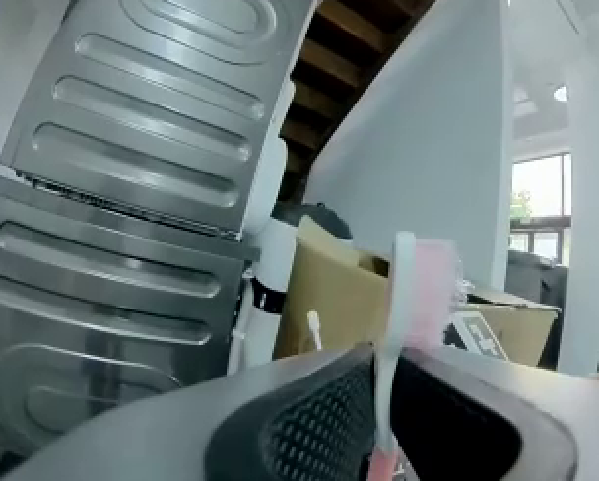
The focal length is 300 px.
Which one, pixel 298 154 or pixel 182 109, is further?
pixel 298 154

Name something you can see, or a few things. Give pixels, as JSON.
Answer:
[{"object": "pink brush", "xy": [383, 381]}]

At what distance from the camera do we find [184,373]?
567 mm

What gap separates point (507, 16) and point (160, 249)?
65.49 inches

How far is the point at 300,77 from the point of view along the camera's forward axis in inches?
68.37

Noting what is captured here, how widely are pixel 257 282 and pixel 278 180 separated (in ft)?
2.275

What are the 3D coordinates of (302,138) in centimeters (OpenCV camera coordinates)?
(0.5, -70.9, 202.8)

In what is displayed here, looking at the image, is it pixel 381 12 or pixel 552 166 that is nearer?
pixel 381 12

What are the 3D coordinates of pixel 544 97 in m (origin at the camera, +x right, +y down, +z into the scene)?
(2.281, -1.341, 1.993)

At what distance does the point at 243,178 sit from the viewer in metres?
0.602

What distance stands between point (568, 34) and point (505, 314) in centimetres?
181.5

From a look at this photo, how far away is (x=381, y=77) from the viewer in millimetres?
1808

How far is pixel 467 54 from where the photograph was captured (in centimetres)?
110.1

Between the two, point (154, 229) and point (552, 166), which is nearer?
point (154, 229)

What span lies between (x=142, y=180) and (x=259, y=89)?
297mm

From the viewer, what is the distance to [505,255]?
35.77 inches

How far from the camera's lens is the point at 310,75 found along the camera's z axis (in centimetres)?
168.3

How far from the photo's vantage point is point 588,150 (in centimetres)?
114.3
